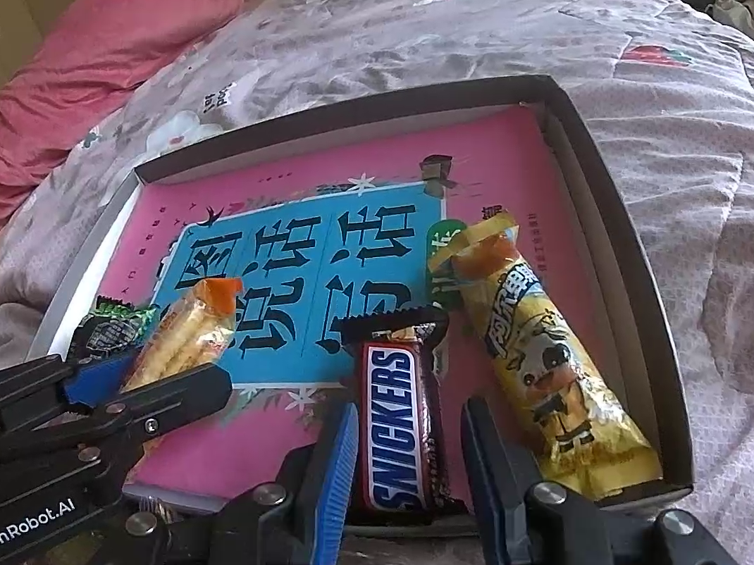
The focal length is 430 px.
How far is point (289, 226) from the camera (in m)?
0.222
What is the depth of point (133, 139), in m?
0.389
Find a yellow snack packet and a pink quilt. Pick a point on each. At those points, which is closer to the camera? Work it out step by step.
Yellow snack packet: pixel (594, 447), depth ≈ 10.4 cm
Pink quilt: pixel (125, 31), depth ≈ 50.8 cm
Compare the depths: 10.4 < 50.8
Closer: yellow snack packet
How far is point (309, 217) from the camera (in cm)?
22.3
